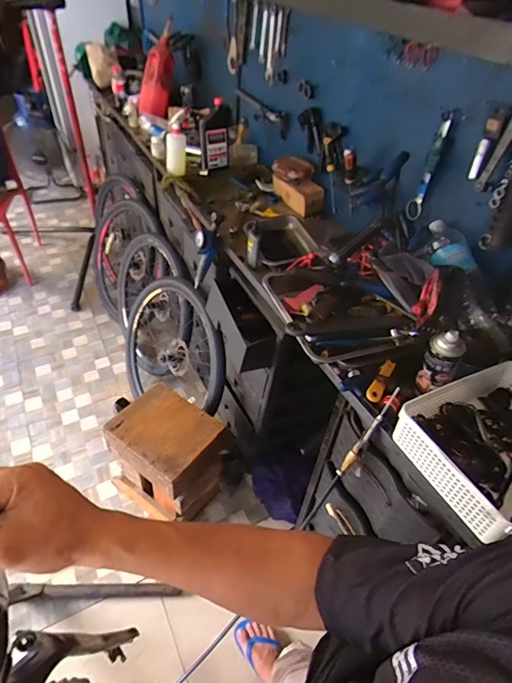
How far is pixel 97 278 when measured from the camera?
2.385 metres

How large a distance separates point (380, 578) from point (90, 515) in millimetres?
243

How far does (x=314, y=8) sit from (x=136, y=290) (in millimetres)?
1347

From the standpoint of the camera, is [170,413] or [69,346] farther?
[69,346]

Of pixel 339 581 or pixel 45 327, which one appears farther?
pixel 45 327

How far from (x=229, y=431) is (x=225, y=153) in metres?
1.129

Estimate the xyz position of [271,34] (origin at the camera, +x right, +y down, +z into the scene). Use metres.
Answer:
(0.055, -1.065, 1.432)

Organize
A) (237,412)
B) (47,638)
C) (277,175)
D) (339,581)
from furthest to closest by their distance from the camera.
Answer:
(237,412) → (277,175) → (47,638) → (339,581)

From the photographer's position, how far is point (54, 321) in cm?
222.6

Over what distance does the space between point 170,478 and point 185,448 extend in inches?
3.98

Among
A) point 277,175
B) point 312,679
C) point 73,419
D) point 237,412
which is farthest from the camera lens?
point 73,419

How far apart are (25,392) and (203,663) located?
4.315 feet

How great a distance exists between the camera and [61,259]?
260.5 cm

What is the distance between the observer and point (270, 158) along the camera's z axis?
165.4 cm

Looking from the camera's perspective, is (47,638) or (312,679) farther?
(47,638)

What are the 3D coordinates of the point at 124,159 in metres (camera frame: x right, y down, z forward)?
(-0.744, -1.030, 2.337)

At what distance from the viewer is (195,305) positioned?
151.8cm

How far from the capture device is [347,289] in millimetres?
953

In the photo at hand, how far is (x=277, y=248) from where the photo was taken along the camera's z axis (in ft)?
4.615

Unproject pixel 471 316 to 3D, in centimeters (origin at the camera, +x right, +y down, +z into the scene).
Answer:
(49.9, -5.8, 95.8)

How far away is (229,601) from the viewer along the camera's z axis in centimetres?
37.4

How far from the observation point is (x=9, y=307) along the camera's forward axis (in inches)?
89.94

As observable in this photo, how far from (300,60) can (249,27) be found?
0.356m
